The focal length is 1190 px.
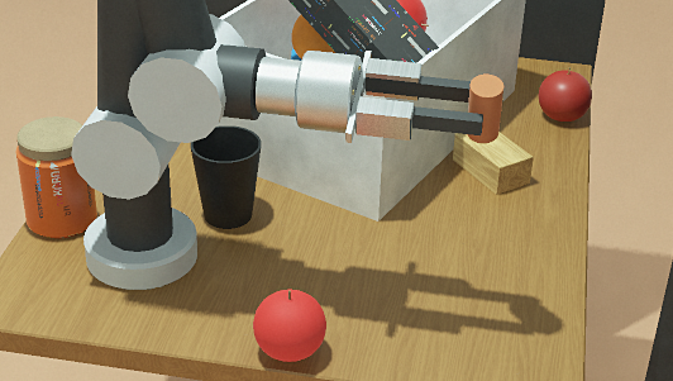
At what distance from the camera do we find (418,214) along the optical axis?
140.5 cm

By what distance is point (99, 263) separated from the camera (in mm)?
1266

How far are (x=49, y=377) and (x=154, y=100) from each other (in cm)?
114.1

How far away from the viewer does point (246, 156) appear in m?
1.379

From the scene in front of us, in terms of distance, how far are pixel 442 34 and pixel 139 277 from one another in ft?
2.066

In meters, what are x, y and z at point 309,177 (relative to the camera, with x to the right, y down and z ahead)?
(-0.032, -0.015, 1.418)

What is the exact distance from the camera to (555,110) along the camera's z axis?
1564 millimetres

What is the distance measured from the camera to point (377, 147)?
4.391 feet

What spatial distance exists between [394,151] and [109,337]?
387 mm

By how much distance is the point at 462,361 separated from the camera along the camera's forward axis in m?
1.192

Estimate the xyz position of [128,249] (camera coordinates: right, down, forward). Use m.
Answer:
(-0.222, 0.063, 1.273)

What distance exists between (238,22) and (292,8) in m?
0.125

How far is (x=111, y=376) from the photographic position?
2151mm

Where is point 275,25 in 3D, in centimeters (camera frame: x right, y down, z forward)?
(-8.0, -21.4, 154.8)

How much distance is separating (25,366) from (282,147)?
97.4cm

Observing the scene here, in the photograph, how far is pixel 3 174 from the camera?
2.692 m

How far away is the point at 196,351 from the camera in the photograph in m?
1.196
